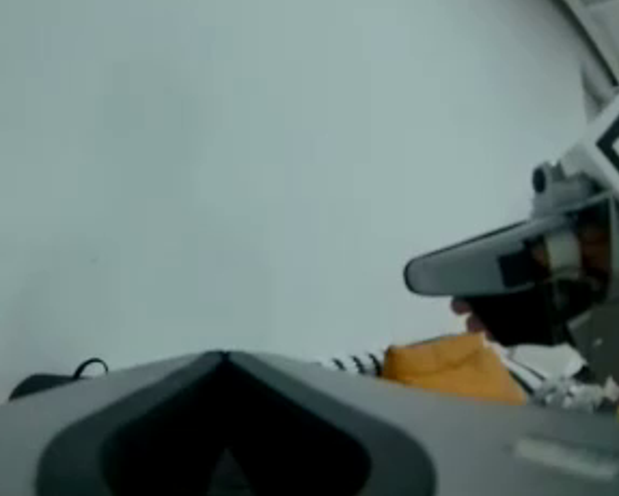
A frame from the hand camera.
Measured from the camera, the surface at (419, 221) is one hundred eleven centimetres away.
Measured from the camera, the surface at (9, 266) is fifty-one centimetres away.
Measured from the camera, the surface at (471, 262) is twenty-one centimetres away.
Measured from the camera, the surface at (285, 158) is eighty-two centimetres away.
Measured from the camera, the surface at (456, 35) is one hundred seventeen centimetres away.
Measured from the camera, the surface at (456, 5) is one hundred seventeen centimetres away.
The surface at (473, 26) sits one hundred twenty-four centimetres from the camera.
